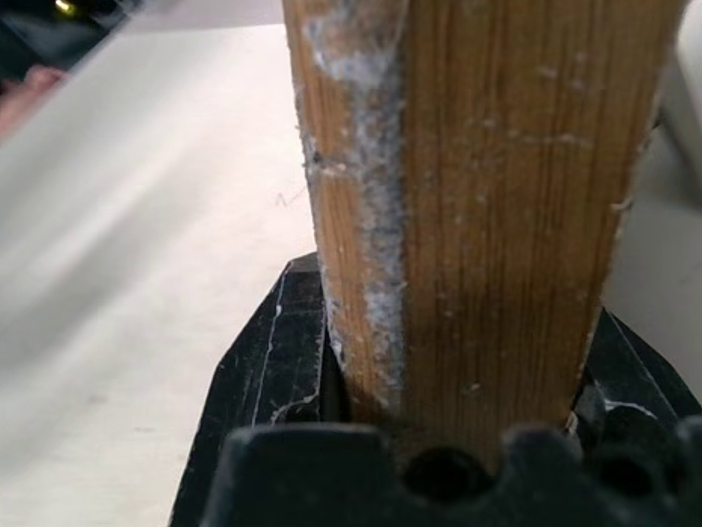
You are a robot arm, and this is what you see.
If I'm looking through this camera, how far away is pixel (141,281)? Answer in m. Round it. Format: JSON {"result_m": 0.25}
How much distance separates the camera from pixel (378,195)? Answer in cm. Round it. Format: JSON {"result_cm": 6}
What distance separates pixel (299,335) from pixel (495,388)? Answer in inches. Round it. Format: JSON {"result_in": 1}
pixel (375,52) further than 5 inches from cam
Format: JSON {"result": false}
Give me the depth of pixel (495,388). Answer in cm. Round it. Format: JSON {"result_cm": 6}
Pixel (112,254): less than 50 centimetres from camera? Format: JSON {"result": true}
